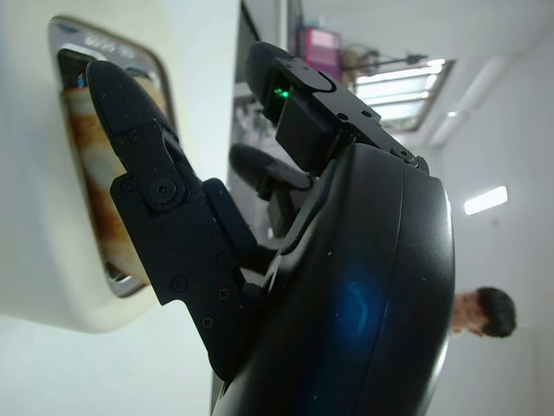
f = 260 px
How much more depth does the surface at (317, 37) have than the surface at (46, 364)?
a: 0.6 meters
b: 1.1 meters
b
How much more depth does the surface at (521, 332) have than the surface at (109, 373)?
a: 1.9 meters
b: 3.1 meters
a
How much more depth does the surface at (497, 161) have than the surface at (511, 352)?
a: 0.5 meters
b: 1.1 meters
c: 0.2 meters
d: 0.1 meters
a
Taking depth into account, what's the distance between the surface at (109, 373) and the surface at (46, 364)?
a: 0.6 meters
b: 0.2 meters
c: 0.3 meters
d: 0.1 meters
d
